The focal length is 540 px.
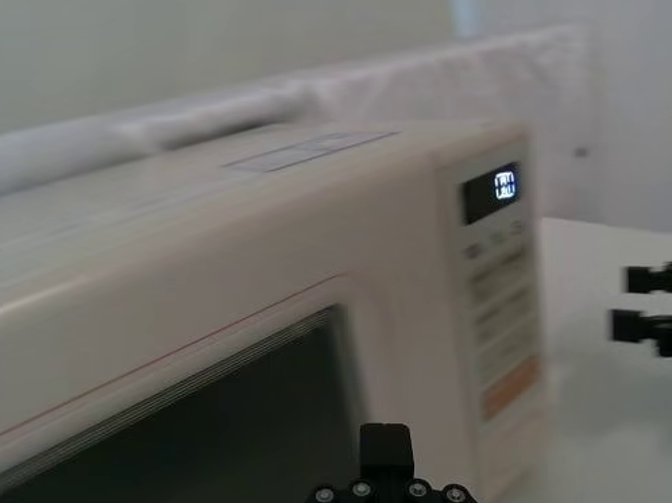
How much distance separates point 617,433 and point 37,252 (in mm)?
406

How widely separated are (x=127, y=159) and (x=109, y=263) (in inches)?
11.86

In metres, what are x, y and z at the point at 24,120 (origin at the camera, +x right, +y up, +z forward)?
(-0.296, 0.125, 0.515)

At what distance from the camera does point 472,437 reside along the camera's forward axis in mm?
324

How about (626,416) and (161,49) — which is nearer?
(626,416)

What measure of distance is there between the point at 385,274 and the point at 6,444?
0.162 metres

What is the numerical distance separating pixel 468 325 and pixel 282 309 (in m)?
0.126

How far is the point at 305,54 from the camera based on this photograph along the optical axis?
0.714m

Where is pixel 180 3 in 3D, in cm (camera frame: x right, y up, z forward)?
(-17.3, 27.7, 59.7)

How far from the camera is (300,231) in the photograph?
0.226 metres

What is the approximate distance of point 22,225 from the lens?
0.274m

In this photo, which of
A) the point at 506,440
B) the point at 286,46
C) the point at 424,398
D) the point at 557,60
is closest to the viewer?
the point at 424,398

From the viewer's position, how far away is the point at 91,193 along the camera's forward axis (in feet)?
1.096

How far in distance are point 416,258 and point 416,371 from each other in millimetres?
62

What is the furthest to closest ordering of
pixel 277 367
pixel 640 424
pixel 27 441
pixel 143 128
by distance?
pixel 143 128
pixel 640 424
pixel 277 367
pixel 27 441

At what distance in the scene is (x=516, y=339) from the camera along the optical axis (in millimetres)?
333

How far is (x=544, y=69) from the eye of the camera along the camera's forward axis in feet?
2.606

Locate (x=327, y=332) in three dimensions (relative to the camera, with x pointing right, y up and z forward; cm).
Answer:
(-0.4, -3.7, 24.4)

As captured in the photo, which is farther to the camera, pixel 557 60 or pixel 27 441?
pixel 557 60

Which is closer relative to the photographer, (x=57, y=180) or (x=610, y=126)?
(x=57, y=180)

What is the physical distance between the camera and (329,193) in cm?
23.9

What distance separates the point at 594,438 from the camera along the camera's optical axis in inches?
15.70

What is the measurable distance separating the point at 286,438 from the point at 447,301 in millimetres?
110
